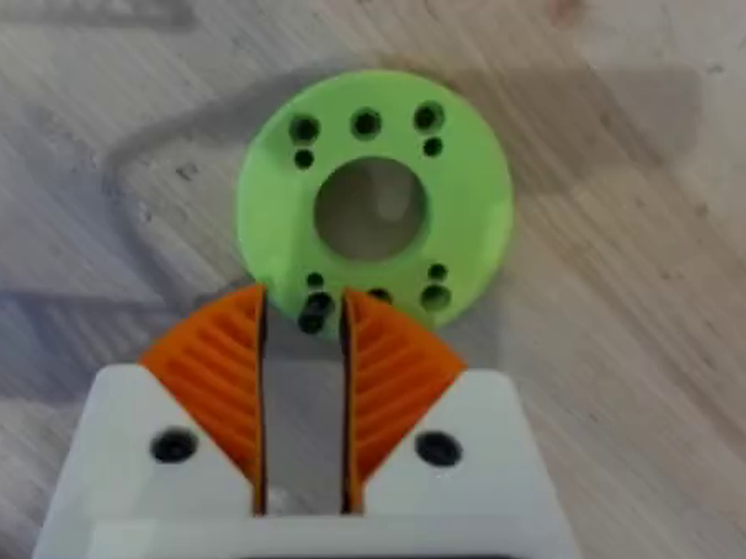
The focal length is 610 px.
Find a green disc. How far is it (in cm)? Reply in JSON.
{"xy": [387, 115], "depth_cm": 18.5}
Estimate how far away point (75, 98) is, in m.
0.21
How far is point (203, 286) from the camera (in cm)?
22.1
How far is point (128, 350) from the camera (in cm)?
23.0
